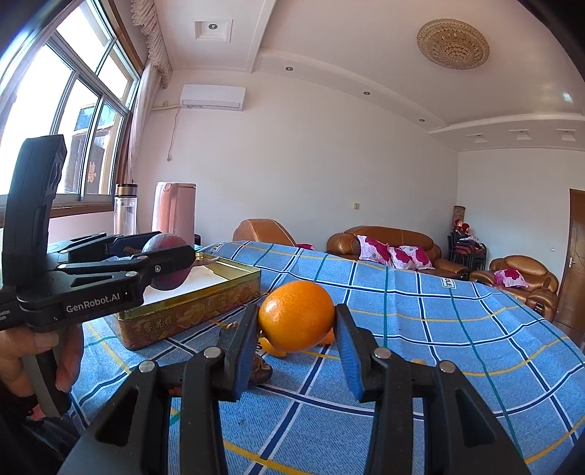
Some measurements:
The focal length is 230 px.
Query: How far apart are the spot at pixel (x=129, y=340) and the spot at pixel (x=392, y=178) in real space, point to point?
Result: about 3.62 m
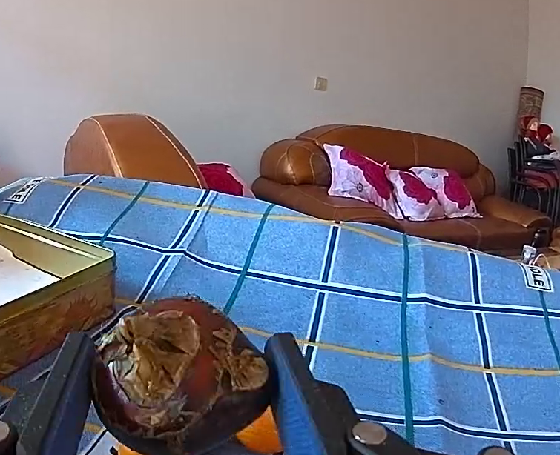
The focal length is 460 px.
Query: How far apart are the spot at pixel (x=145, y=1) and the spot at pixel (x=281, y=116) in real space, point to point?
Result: about 1.13 m
